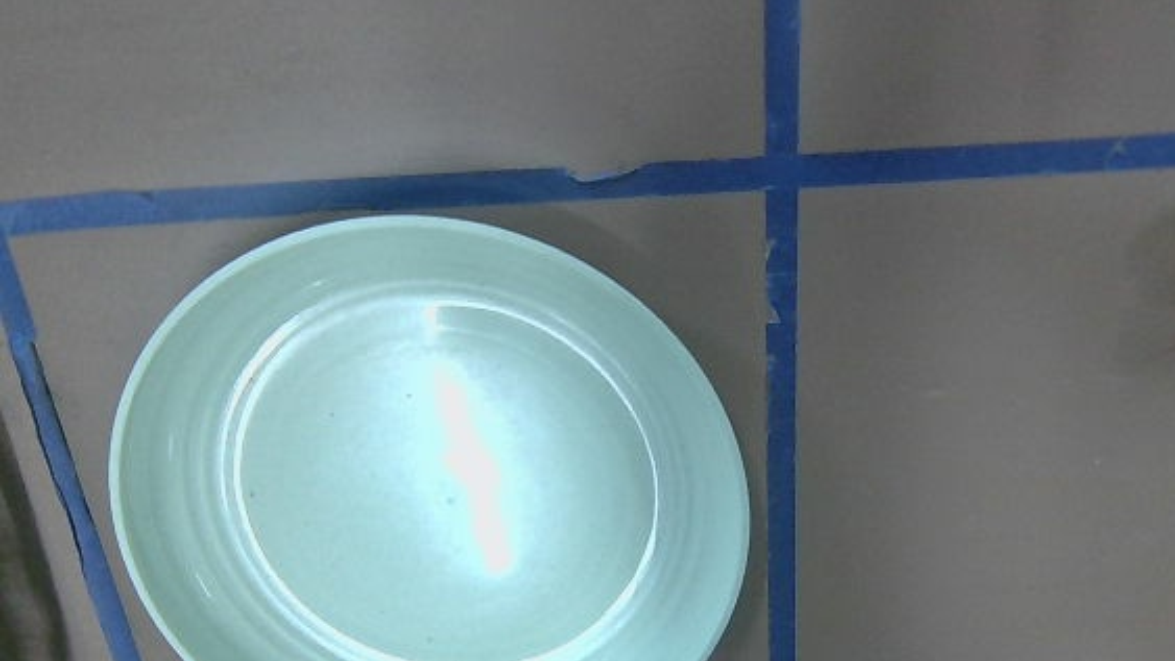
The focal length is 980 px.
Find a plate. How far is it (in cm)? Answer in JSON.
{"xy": [414, 449], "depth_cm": 31.5}
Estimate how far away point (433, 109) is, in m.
0.28
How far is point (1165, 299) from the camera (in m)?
0.31
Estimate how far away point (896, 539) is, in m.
0.34
